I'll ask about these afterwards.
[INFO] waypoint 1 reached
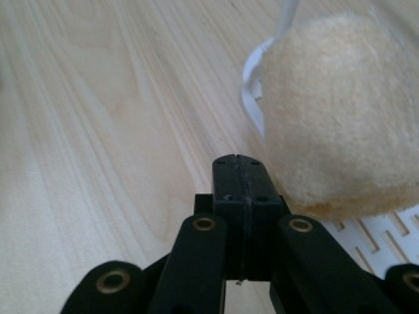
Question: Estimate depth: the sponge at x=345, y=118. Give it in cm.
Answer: 10.5

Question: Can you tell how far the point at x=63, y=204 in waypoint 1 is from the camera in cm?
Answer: 15.3

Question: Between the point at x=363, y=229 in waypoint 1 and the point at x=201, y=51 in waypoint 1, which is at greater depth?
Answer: point at x=201, y=51 in waypoint 1

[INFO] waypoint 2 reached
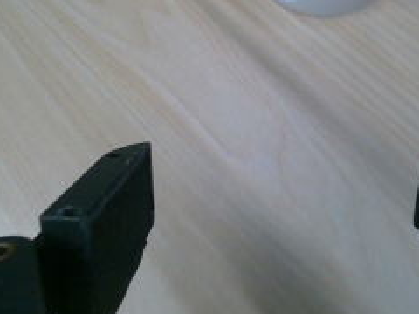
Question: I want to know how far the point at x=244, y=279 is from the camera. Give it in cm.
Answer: 14.2

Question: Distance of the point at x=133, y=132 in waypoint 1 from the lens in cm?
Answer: 16.8

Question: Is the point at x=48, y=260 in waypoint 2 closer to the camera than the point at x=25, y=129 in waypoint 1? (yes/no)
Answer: Yes

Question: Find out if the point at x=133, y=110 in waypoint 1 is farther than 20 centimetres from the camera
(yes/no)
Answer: No

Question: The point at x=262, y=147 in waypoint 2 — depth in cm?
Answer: 16.3

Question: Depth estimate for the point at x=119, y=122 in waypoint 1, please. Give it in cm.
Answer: 17.0

